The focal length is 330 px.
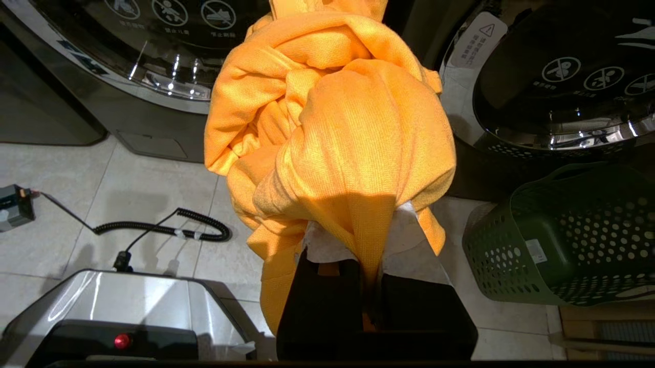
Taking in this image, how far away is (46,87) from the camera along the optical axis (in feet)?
2.53

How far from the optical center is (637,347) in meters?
0.73

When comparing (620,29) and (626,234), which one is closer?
(620,29)

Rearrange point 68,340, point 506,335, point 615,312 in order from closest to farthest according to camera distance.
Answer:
point 68,340 < point 615,312 < point 506,335

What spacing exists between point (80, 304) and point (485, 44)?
0.83 metres

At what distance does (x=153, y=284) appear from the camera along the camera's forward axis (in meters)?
0.64

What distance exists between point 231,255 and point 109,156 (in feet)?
1.57

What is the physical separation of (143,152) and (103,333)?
523mm

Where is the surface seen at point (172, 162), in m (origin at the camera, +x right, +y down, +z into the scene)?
(-0.471, -0.062, 0.998)

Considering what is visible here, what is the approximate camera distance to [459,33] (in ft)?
1.62

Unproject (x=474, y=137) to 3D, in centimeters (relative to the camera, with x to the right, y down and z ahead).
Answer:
(30.6, -9.8, 71.0)

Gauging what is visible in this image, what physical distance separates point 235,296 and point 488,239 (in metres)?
0.66

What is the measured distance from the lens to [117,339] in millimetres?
588

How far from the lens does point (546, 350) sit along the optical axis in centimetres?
89.9

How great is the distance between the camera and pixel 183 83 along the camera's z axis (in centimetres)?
65.3

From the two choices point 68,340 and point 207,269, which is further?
point 207,269

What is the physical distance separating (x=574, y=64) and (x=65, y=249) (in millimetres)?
1200

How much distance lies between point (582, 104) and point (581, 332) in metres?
0.63

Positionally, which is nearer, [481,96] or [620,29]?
[620,29]

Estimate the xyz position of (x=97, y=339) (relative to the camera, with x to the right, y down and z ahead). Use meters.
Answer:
(-0.418, 0.282, 0.597)

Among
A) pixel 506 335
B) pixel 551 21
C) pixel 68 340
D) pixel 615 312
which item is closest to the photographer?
pixel 551 21

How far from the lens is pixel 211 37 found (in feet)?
1.83

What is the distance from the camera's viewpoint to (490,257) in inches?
32.81
